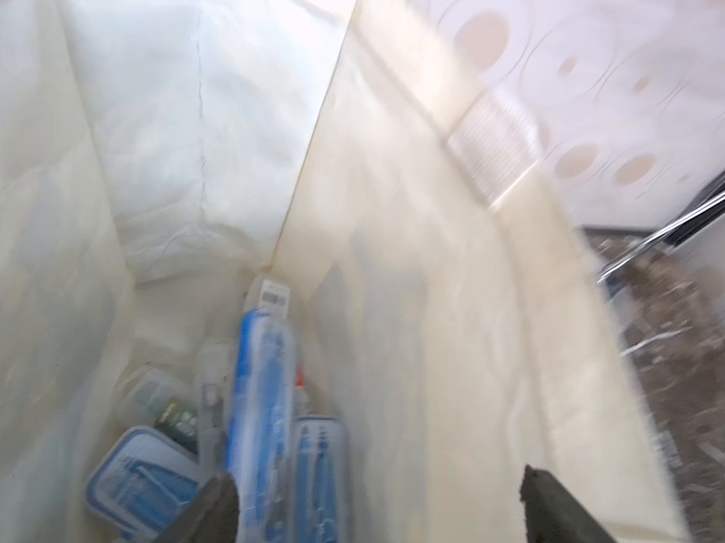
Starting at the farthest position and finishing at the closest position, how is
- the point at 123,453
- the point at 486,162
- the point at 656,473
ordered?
the point at 123,453
the point at 486,162
the point at 656,473

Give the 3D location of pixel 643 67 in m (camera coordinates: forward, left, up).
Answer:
(0.419, -0.318, 0.215)

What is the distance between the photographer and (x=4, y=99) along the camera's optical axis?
0.443 feet

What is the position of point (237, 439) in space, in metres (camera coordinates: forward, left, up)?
(0.250, 0.080, -0.102)

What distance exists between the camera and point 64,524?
0.721 ft

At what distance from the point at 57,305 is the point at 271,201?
0.146 metres

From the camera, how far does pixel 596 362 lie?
0.123m

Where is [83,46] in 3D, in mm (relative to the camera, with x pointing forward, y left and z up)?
(177, 124, 94)

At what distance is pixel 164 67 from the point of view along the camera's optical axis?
0.672 feet

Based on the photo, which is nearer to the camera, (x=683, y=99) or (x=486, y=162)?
(x=486, y=162)

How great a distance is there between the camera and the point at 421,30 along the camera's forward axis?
173 mm

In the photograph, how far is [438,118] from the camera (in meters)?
0.178

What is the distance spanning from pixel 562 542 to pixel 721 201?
801 mm

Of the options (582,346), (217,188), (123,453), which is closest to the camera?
(582,346)

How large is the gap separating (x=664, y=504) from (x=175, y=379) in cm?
29.7

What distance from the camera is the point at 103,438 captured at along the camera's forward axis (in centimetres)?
26.4

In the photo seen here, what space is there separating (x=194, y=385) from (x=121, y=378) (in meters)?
0.054

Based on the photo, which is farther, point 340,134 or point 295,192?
point 295,192

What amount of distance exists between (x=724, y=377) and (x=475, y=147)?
60.3 centimetres

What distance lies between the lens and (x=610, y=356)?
0.395 ft

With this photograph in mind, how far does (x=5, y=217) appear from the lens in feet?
0.479

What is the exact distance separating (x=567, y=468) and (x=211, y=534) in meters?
0.103

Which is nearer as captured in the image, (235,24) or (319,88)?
(235,24)
